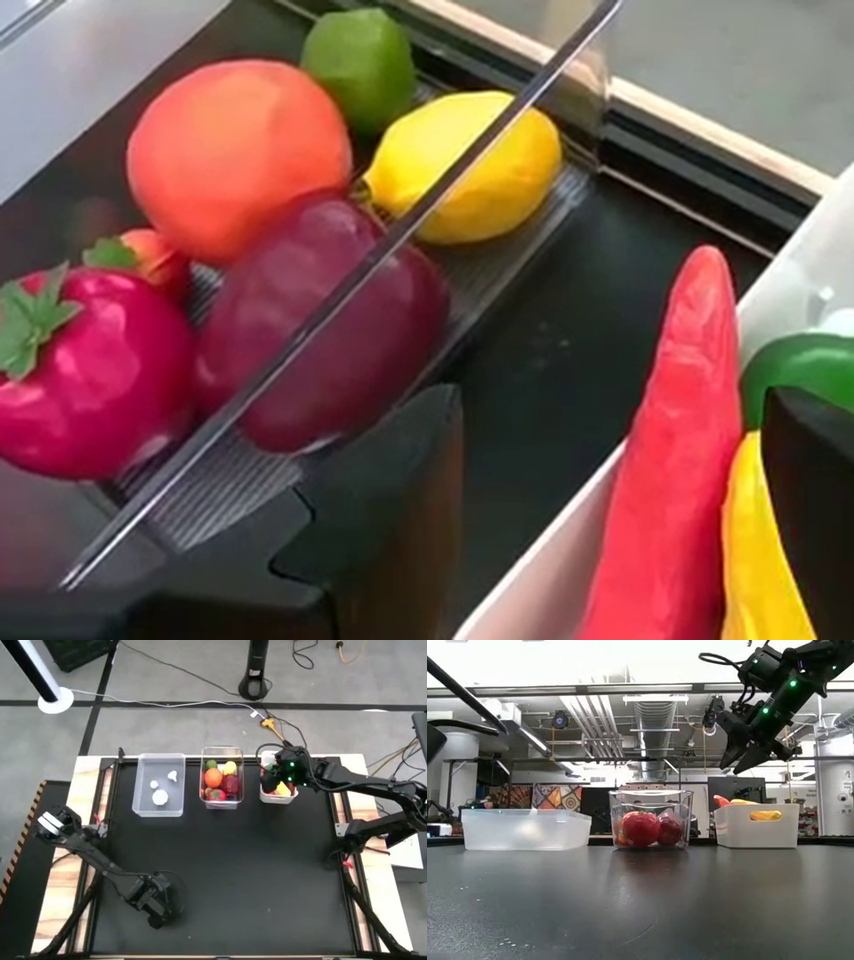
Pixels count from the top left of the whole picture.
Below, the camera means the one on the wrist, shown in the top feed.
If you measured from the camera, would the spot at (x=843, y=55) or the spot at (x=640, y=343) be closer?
spot at (x=640, y=343)

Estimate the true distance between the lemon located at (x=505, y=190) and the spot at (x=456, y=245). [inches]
1.4

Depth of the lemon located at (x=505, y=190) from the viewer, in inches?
11.0

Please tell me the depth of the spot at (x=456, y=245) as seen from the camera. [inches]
12.0

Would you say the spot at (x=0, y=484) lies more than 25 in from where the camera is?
no

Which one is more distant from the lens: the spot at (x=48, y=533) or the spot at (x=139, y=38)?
spot at (x=139, y=38)

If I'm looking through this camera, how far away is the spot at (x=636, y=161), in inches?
11.9

